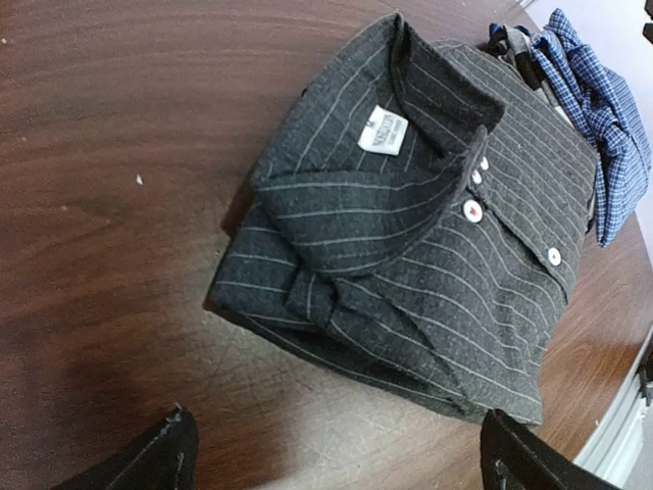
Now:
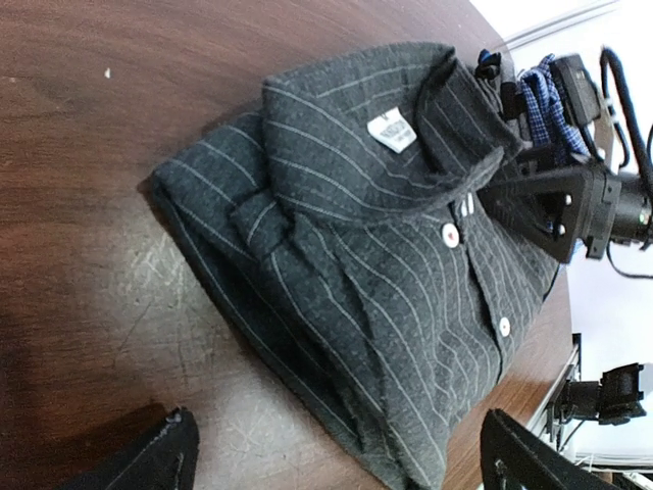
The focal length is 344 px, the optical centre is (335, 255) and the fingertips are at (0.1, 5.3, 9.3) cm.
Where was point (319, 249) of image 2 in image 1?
[365, 298]
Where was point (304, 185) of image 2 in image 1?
[329, 255]
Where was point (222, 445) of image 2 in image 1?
[301, 464]
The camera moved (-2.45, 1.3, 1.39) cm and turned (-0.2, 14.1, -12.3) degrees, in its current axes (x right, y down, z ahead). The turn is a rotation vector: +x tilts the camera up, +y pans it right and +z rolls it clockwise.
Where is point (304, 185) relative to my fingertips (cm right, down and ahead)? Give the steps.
In image 1: (329, 255)
Lens distortion: small
Corrected for the turn = (329, 255) rotated by (0.2, -14.1, 12.3) degrees = (243, 243)
Shift in x = 243 - 304 = -61 px
Pixels from centre = 243 - 335 = -92 px
Depth = (focal length * move right - pixels from centre * move ahead) / shift = (344 * (-2.45) - (-92) * 1.39) / (-61) = (-842.8 - (-127.88)) / (-61) = -714.92 / (-61) = 11.7 cm
Right of the camera = (x - centre x) * depth / focal length = (304 - 335) * 11.7 / 344 = -1.1 cm
Down from the camera = (y - centre y) * depth / focal length = (185 - 255) * 11.7 / 344 = -2.4 cm
From the fingertips = (right, down, depth) - fingertips = (-1.1, -2.4, 11.7) - (0.1, 5.3, 9.3) = (-1.2, -7.7, 2.4) cm
If I closed now, would that point be between the fingertips? no
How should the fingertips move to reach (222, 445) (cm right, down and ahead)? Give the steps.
In image 1: (301, 464)
Lens distortion: large, but it has little effect on this depth
Corrected for the turn = (301, 464) rotated by (0.2, -14.1, 12.3) degrees = (164, 455)
Shift in x = 164 - 222 = -58 px
Pixels from centre = 164 - 335 = -171 px
Depth = (focal length * move right - pixels from centre * move ahead) / shift = (344 * (-2.45) - (-171) * 1.39) / (-58) = (-842.8 - (-237.69)) / (-58) = -605.11 / (-58) = 10.4 cm
Right of the camera ~ -4.0 cm
Down from the camera ~ 6.7 cm
From the fingertips = (right, down, depth) - fingertips = (-4.0, 6.7, 10.4) - (0.1, 5.3, 9.3) = (-4.1, 1.4, 1.1) cm
If I closed now, would that point be between the fingertips? maybe
